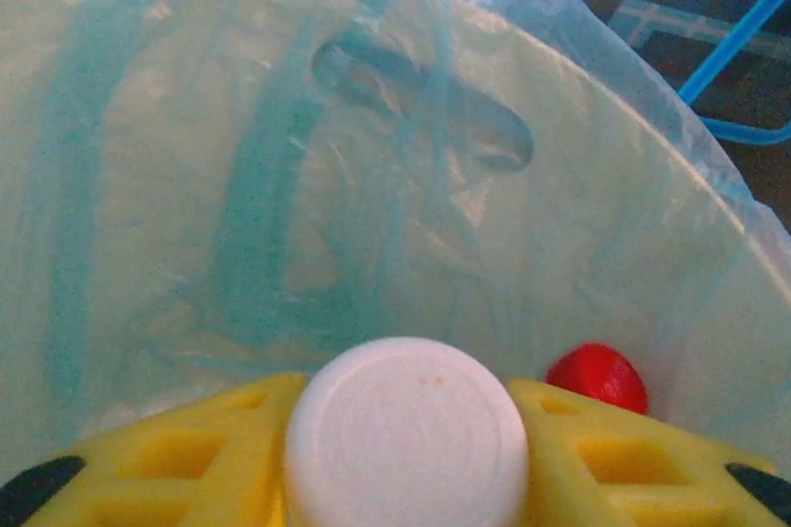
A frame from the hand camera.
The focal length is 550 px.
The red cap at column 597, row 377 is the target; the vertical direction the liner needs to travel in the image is down.
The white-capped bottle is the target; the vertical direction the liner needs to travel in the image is down.
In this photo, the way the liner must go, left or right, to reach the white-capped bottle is right.
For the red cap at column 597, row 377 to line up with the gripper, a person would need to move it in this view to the left.
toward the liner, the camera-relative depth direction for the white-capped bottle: farther
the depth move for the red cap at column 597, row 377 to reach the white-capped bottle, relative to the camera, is closer
